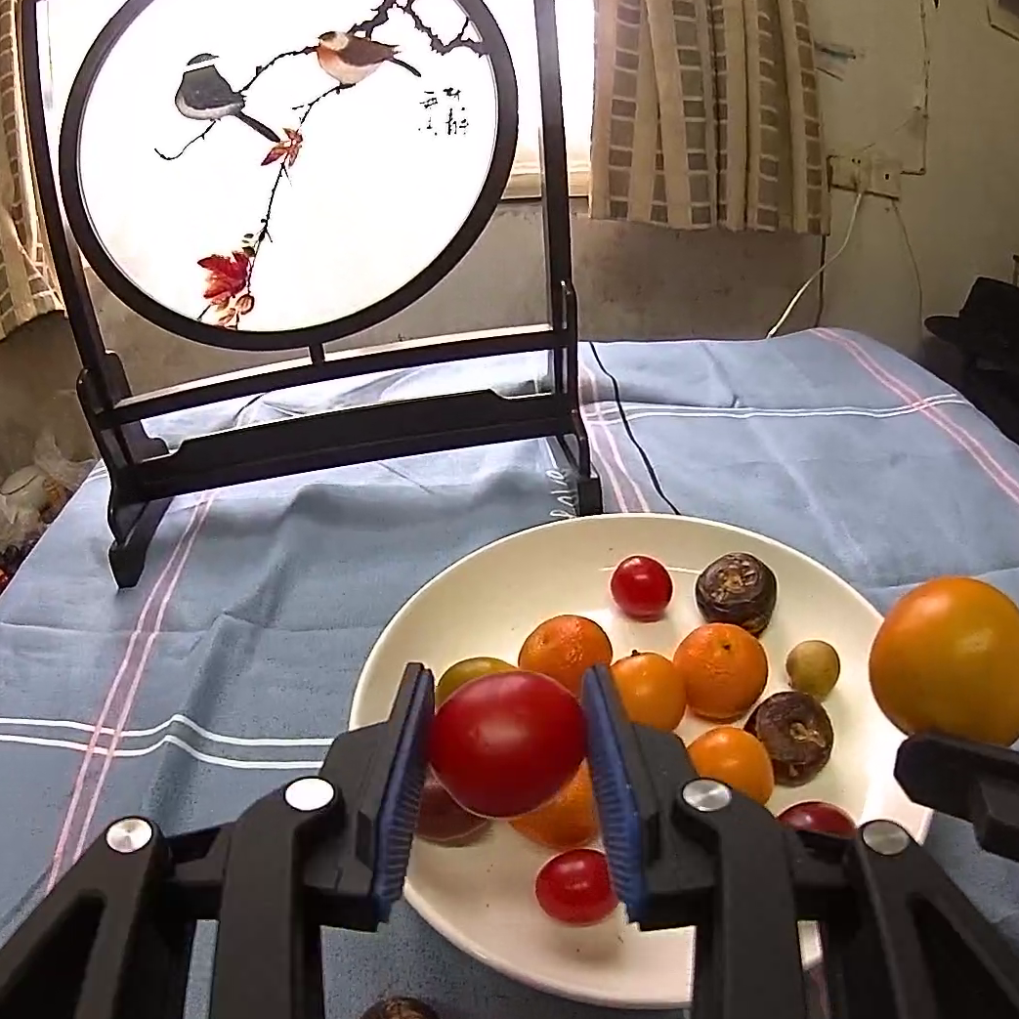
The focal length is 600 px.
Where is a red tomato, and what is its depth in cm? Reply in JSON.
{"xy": [507, 743], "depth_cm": 10.2}
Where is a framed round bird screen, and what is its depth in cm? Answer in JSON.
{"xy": [300, 185], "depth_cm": 31.3}
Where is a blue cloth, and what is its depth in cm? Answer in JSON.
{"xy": [220, 672], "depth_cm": 29.2}
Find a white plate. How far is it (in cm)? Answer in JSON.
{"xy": [515, 948], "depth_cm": 16.3}
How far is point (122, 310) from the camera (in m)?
0.965
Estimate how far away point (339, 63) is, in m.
0.272
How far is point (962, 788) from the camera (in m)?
0.080
